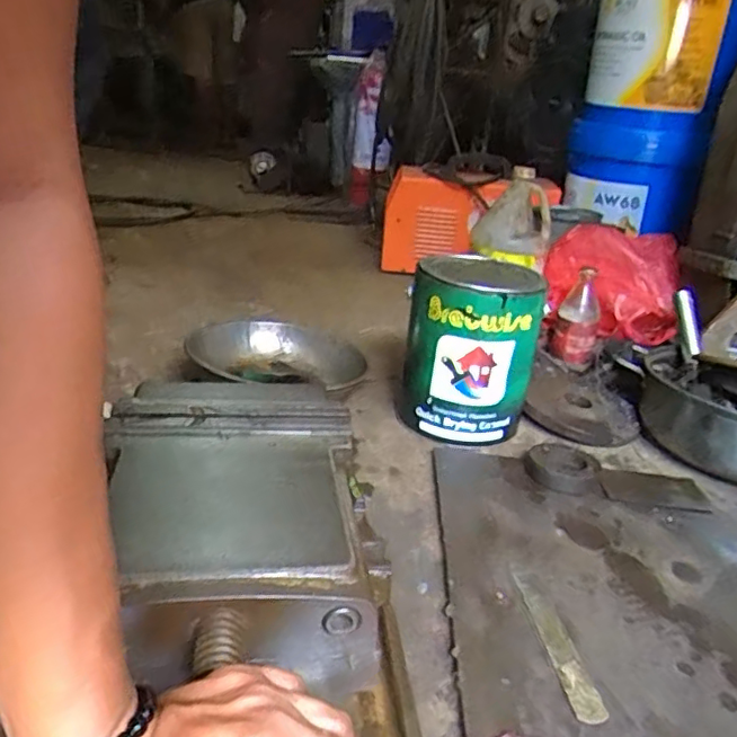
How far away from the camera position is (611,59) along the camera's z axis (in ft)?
5.38

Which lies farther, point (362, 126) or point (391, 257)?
point (362, 126)

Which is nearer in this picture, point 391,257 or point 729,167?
point 729,167

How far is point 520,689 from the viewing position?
0.48 m

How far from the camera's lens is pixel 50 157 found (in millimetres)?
229

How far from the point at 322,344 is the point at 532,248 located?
1.727 ft

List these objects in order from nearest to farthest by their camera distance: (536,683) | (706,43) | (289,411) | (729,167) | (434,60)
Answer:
1. (536,683)
2. (289,411)
3. (729,167)
4. (706,43)
5. (434,60)

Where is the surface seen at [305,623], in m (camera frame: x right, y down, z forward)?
(-0.038, 0.157, 0.411)

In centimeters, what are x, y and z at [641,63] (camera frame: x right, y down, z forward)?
(64.1, -71.5, 156.8)

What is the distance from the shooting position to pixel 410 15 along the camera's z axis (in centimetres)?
194.6

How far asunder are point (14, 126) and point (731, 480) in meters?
0.83

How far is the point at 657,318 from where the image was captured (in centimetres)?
122.0

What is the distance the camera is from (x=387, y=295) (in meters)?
1.72

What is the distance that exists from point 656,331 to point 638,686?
833mm

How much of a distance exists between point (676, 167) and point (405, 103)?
79.0 centimetres

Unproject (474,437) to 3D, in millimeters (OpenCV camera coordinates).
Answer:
(138, 90, 867)

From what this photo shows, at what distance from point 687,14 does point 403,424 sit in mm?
1481

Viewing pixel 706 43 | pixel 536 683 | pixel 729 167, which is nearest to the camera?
pixel 536 683

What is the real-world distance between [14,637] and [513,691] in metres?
0.36

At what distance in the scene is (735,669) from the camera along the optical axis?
52.4 cm

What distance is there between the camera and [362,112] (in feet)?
9.17

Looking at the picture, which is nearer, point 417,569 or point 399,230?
point 417,569

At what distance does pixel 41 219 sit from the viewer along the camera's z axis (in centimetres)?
23.0
